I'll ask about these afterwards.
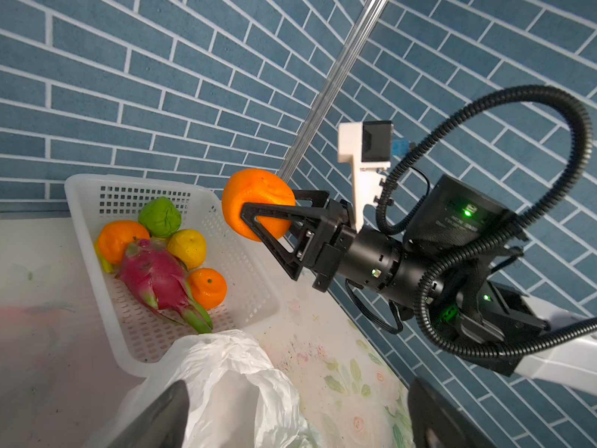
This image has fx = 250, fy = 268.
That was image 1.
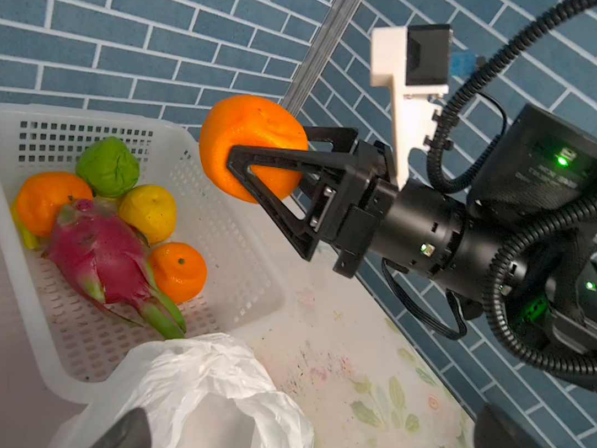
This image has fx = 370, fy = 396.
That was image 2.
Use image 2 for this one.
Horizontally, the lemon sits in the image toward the left.
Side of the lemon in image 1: left.
